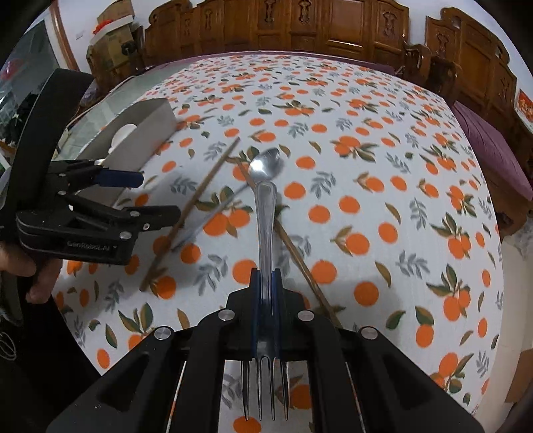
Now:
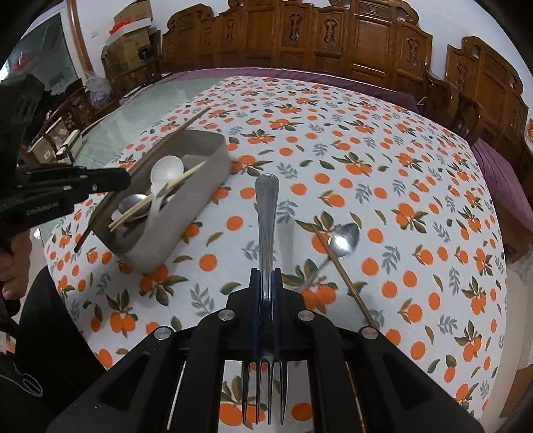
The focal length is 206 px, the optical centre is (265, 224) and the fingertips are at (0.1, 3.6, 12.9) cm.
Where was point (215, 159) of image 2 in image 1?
[155, 118]
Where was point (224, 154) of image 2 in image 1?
[166, 113]
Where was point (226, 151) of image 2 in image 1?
[172, 113]
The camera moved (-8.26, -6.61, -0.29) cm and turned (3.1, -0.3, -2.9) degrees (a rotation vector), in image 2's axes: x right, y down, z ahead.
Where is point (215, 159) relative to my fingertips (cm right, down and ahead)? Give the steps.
In image 1: (155, 118)
Lens distortion: too large to triangulate
Depth by eye ≈ 24.5 cm
Right of the camera ≈ -6.3 cm
Down from the camera ≈ -8.2 cm
From the fingertips = (right, down, depth) - fingertips = (-6.3, -8.2, 24.5) - (0.1, 3.6, 12.9) = (-6.4, -11.8, 11.6) cm
Between the fingers? no
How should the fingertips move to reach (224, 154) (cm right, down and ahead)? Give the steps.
In image 1: (166, 113)
Lens distortion: too large to triangulate
Depth by eye ≈ 25.8 cm
Right of the camera ≈ -5.4 cm
Down from the camera ≈ -9.4 cm
From the fingertips = (right, down, depth) - fingertips = (-5.4, -9.4, 25.8) - (0.1, 3.6, 12.9) = (-5.5, -13.0, 12.9) cm
Between the fingers? no
